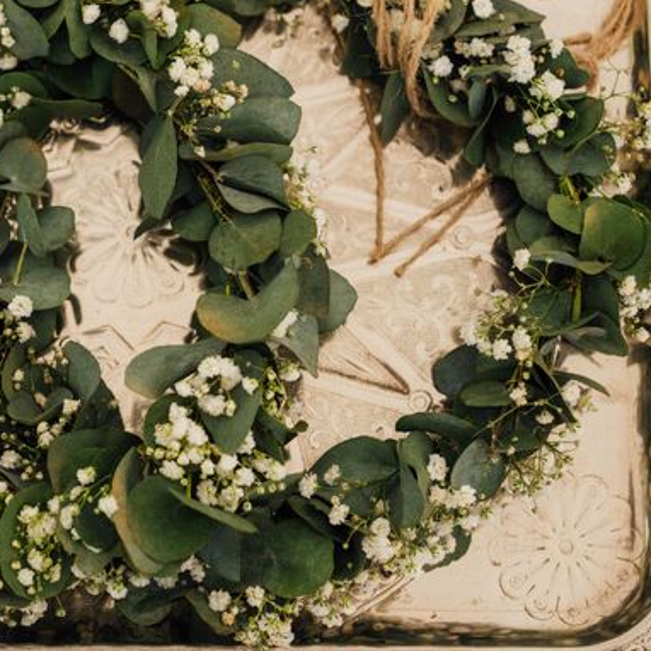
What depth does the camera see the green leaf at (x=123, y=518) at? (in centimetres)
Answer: It's roughly 55.8 cm from the lens.
